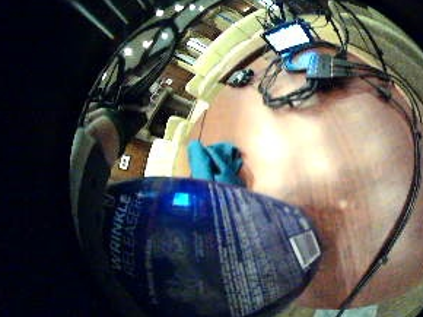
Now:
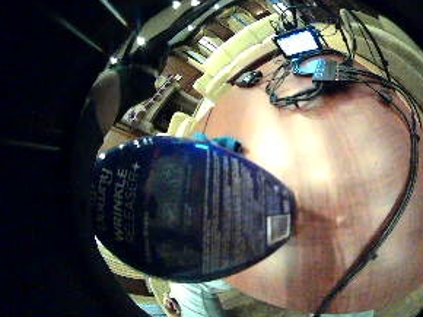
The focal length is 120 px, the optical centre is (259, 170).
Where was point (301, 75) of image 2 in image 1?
[293, 71]
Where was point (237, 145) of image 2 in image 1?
[234, 151]
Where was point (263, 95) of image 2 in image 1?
[256, 95]
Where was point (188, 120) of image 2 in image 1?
[184, 123]
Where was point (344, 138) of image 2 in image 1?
[345, 138]
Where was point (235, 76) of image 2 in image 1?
[227, 75]
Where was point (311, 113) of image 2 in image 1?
[307, 112]
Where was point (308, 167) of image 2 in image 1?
[309, 171]
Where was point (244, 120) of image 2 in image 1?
[239, 122]
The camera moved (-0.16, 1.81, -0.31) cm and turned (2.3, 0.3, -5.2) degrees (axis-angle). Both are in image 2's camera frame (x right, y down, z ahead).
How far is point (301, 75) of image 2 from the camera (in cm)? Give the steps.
Match in image 1: (293, 71)
Lens distortion: too large to triangulate
Estimated depth: about 22.3 cm
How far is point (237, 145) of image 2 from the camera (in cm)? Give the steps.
Match in image 1: (234, 151)
Lens distortion: small
Corrected for the turn = (234, 151) rotated by (-2.3, -0.3, 5.2) degrees = (235, 154)
Parallax in y = 154 - 145 = 9 px, too small to triangulate
Estimated depth: about 25.7 cm
